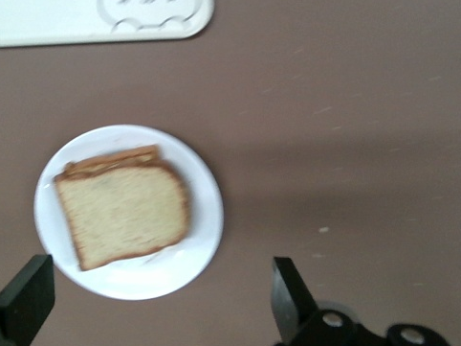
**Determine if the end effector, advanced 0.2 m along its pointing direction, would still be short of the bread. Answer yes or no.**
yes

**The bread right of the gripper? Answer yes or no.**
no

